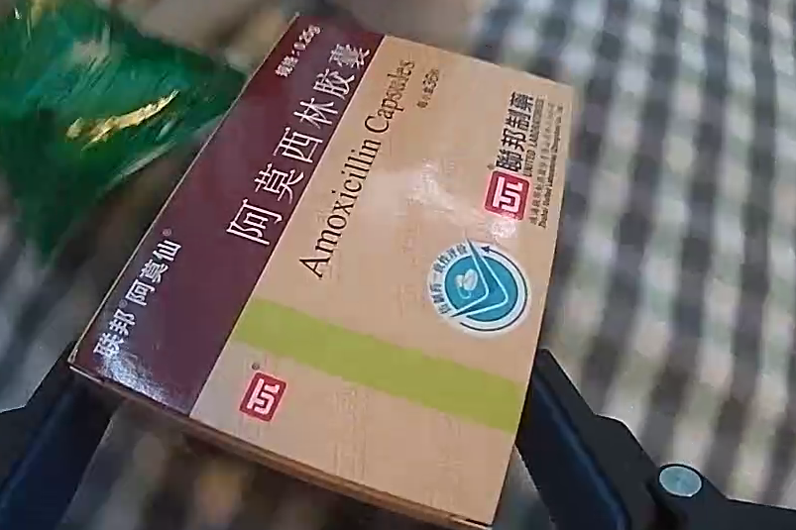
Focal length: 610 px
Please state how far the cardboard box seen at [336, 291] has to travel left/right, up/down and forward/back, in directions relative to the camera, to get to the green packet seen at [65, 103]. Measure in inches. Positive means right and up and forward.
[-2.4, 1.4, 1.4]
Is the cardboard box seen at [336, 291] less broad than 4in?
Yes
